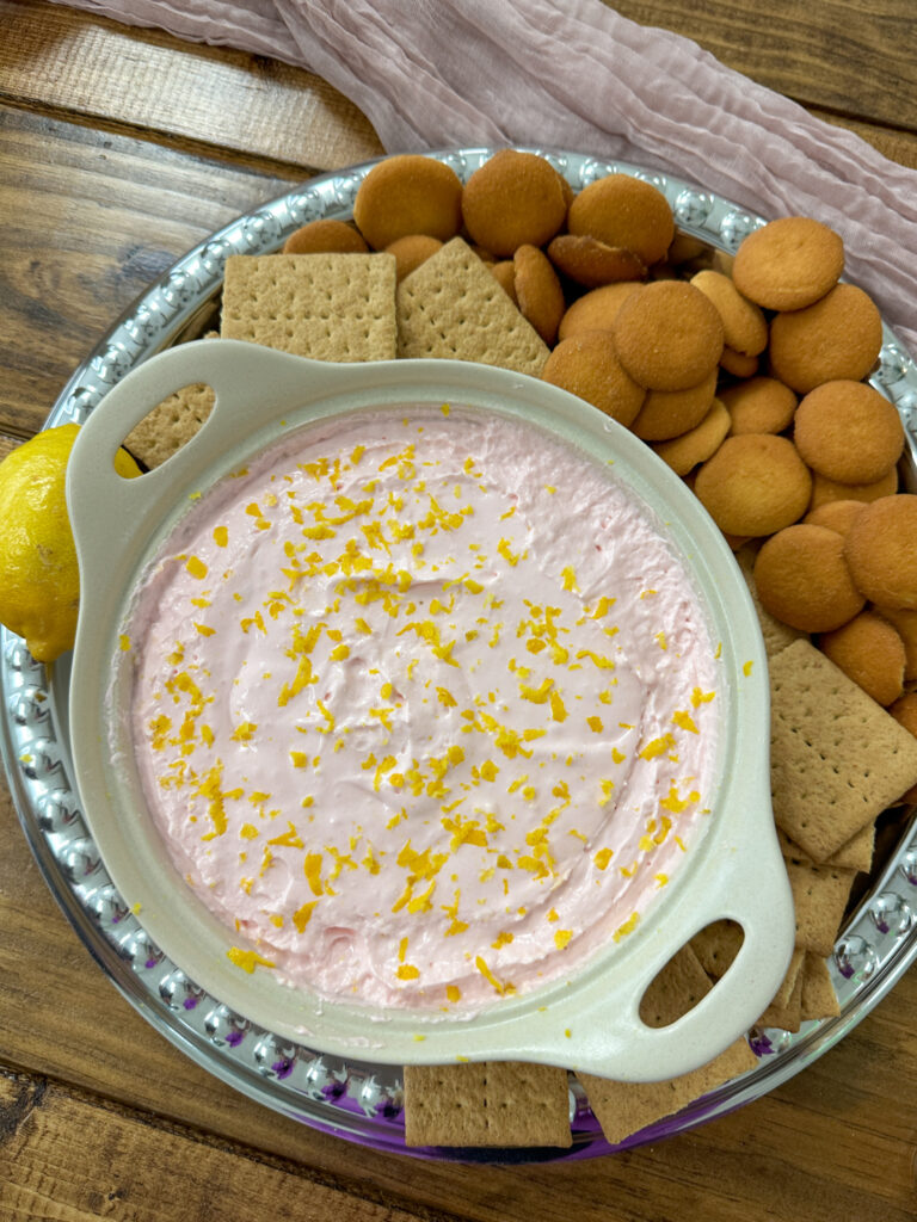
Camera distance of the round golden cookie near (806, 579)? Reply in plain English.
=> Maybe 524 millimeters.
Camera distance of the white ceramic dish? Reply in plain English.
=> Maybe 477 millimeters.
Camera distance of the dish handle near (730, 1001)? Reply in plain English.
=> Maybe 446 millimeters.
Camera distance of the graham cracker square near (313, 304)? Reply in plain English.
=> Maybe 547 millimeters.
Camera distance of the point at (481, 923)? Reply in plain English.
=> Maybe 487 millimeters.
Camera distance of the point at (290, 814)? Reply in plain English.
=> Maybe 493 millimeters.
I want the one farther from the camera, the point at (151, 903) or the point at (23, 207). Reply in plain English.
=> I think the point at (23, 207).
